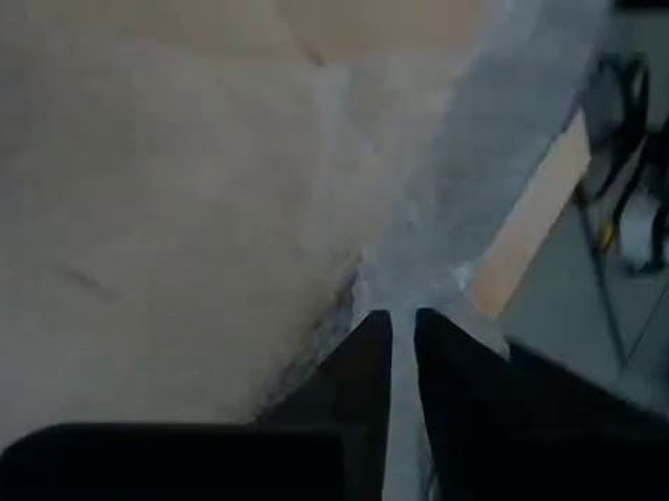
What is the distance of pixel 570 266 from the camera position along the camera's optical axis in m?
2.394

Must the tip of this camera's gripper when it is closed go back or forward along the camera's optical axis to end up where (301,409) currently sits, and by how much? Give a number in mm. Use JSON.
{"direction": "back", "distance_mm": 48}

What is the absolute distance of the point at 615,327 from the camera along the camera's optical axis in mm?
3186

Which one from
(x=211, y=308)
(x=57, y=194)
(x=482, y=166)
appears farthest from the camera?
(x=482, y=166)

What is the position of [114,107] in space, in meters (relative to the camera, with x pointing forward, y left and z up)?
(0.168, 0.080, 0.052)

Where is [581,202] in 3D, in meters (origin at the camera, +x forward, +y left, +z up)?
(2.226, -1.265, 0.245)

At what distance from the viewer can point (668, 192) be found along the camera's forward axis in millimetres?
2039

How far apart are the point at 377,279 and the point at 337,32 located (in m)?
0.145

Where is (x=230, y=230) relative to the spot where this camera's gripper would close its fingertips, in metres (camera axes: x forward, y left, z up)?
(0.104, 0.065, 0.028)

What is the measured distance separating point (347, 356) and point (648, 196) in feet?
9.268

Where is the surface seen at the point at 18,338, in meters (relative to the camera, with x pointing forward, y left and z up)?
(0.169, 0.115, -0.032)

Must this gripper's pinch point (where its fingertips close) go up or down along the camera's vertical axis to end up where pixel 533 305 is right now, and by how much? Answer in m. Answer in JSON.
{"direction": "down", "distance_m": 0.263}

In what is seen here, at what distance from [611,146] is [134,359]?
2.490m

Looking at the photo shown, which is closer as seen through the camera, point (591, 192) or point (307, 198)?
point (307, 198)

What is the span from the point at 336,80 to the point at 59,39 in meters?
0.119

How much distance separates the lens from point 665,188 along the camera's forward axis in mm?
2020

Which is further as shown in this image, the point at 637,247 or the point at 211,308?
the point at 637,247

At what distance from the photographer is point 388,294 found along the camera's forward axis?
29.9 cm

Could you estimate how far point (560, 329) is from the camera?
100.65 inches

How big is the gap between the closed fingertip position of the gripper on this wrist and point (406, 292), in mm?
203

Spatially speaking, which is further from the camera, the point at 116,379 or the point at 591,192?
the point at 591,192

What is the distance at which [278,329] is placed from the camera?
0.813ft

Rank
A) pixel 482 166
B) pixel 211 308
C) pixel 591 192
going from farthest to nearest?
pixel 591 192 → pixel 482 166 → pixel 211 308

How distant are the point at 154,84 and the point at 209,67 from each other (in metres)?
0.024

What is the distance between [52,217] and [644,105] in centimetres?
244.3

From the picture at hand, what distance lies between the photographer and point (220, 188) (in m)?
0.203

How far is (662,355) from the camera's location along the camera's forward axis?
12.478 feet
